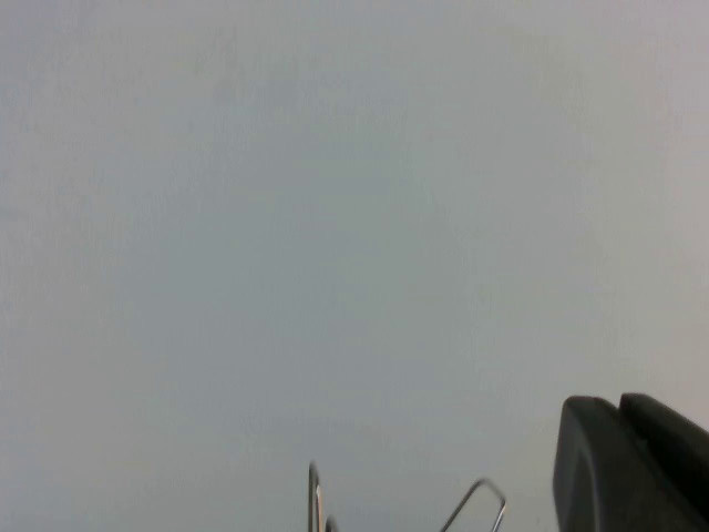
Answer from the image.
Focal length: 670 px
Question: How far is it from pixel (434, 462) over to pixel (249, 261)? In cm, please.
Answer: 26

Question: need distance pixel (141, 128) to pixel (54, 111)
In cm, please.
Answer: 6

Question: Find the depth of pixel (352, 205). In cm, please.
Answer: 55

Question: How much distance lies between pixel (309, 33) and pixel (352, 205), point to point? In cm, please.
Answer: 14

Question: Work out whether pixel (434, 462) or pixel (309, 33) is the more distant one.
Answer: pixel (434, 462)

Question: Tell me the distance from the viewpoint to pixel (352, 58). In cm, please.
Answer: 52

